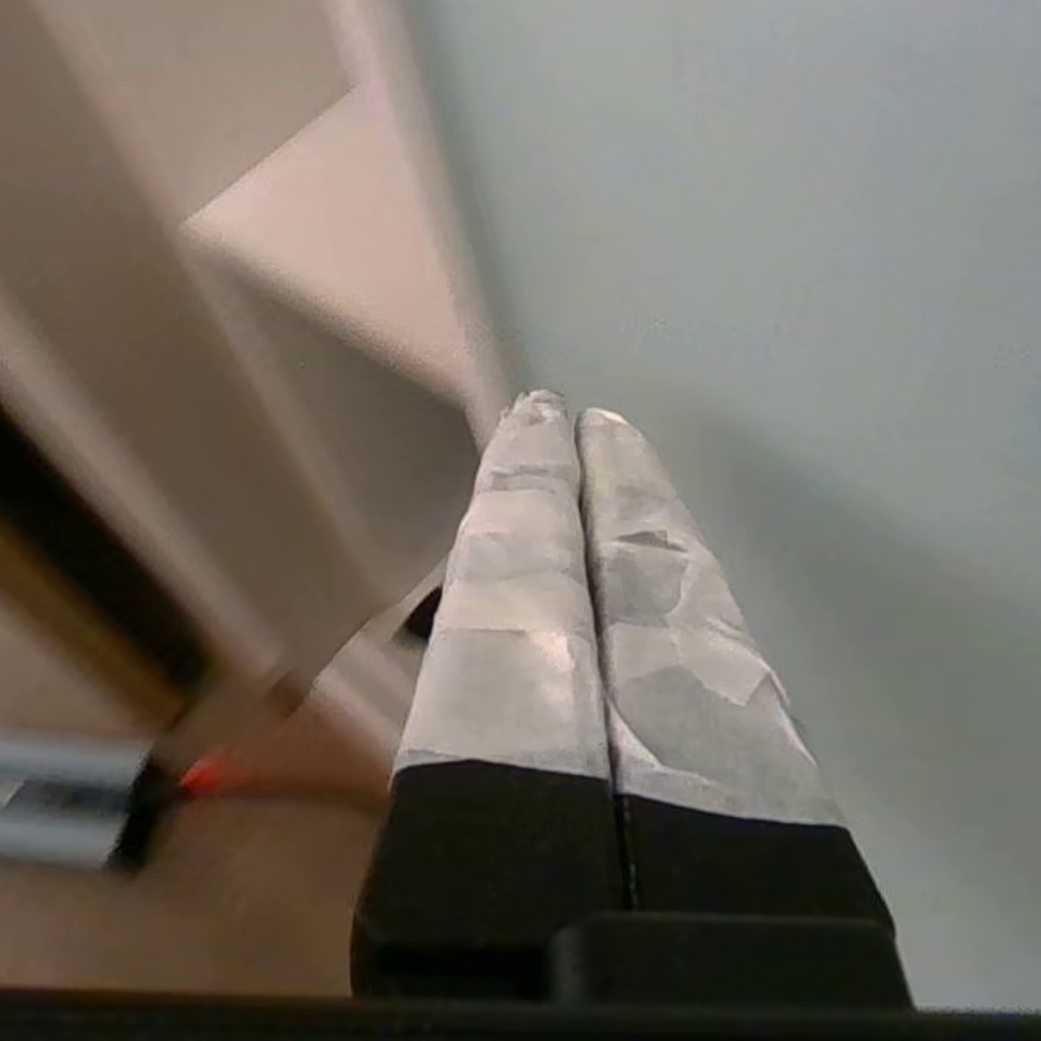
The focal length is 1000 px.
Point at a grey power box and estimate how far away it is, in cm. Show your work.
Location: (39, 797)
Endpoints: (39, 862), (47, 736)
Apparent size = √((47 - 39)² + (862 - 736)²) = 126 px
Physical size ≈ 12.1 cm
Distance from the camera = focal length · physical size / apparent size = 1000 · 12.1 / 126 = 96.0 cm
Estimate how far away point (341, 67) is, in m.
0.630
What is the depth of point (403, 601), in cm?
96.3
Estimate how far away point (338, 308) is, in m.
0.516
